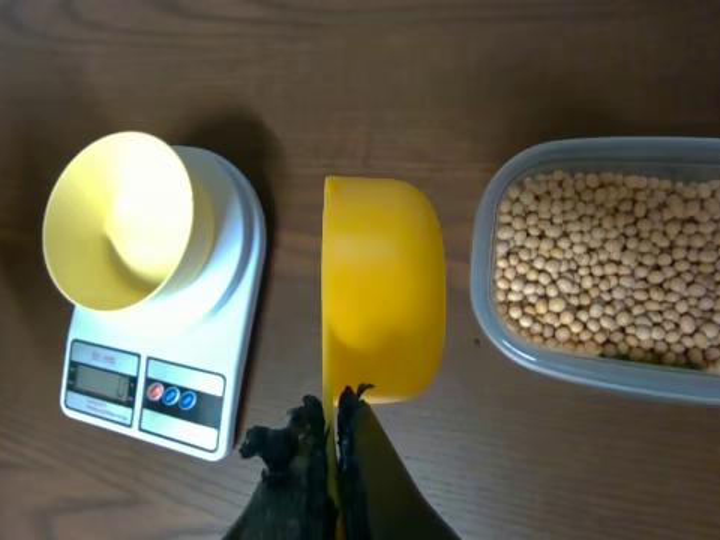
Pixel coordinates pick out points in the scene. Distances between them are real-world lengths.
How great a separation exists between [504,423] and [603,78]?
22.9cm

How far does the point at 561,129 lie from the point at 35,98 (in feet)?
1.532

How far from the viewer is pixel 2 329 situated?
0.409m

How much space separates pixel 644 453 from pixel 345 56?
327 millimetres

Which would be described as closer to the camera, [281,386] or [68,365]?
[281,386]

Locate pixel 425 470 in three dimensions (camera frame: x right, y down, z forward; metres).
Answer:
(0.040, 0.126, 0.312)

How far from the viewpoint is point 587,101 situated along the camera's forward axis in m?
0.325

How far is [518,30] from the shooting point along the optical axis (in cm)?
34.3

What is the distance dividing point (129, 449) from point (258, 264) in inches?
7.03

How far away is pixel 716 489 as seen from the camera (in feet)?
0.911

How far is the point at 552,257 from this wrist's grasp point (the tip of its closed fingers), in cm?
20.2

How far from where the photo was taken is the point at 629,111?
319mm

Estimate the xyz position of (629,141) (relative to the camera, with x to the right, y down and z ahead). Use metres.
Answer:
(0.131, -0.063, 0.249)

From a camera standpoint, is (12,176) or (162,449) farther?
(12,176)

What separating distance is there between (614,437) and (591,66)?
0.231 meters

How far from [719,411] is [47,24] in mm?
626

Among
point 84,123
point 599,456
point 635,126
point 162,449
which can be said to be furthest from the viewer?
point 84,123

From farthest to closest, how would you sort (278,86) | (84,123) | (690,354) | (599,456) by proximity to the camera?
(84,123)
(278,86)
(599,456)
(690,354)

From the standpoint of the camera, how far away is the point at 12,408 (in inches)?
15.48

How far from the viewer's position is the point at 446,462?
31.0cm

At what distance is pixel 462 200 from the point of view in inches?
13.11

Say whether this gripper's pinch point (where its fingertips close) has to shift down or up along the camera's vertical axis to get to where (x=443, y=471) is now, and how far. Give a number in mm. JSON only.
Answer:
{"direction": "down", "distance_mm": 92}

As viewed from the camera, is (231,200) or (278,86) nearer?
(231,200)

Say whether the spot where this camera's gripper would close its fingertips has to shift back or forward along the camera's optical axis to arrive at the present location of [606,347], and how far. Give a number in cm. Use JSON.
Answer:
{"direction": "forward", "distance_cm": 15.3}

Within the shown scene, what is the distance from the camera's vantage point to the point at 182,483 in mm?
348

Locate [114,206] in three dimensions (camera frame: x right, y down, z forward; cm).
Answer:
(-18.1, -4.7, 34.4)

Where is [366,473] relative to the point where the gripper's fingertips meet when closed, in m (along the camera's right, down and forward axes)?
(0.009, -0.006, -0.026)
